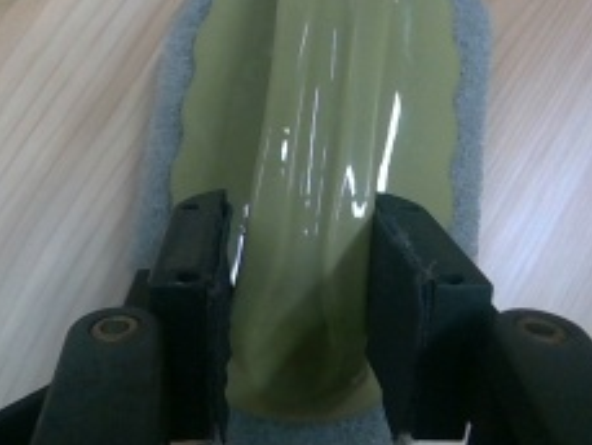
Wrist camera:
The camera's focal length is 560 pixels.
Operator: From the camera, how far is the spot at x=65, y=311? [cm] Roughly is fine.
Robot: ~15 centimetres
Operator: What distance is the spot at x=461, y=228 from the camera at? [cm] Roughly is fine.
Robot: ~14 centimetres
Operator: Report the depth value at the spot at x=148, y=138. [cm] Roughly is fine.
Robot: ~16 centimetres
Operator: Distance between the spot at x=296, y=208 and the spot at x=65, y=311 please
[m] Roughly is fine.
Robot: ~0.09 metres
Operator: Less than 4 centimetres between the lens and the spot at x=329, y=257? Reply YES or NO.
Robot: NO
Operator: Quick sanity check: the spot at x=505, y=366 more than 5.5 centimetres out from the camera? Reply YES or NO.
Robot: YES
